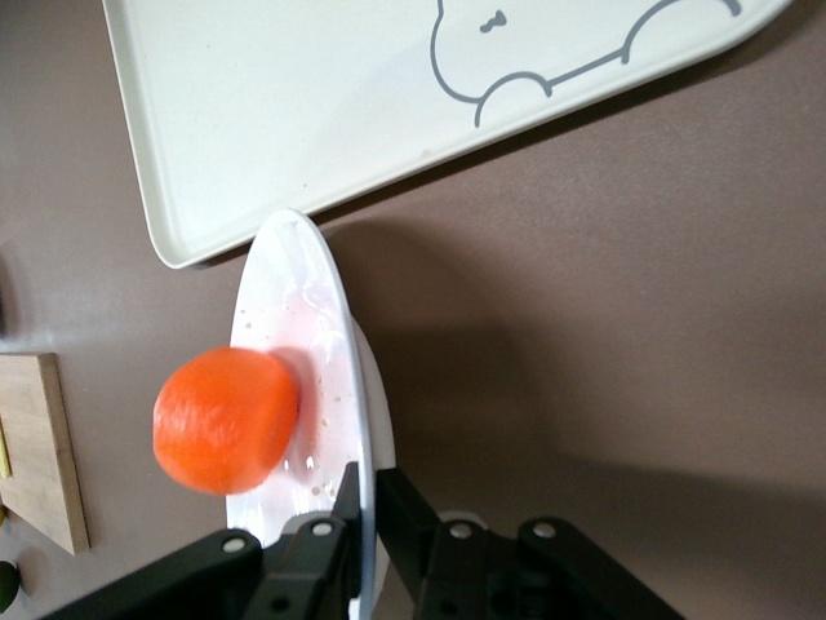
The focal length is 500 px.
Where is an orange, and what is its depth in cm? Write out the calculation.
Pixel: (227, 406)
Endpoints: (225, 348), (225, 494)
Apparent size = 494 - 348 = 146 px
Physical size ≈ 5.9 cm
Distance = focal length · physical size / apparent size = 500 · 5.9 / 146 = 20.2 cm
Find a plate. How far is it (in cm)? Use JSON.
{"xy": [293, 317], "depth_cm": 20.6}
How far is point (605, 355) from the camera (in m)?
0.18
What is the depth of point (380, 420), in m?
0.15
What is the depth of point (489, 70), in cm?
18.4
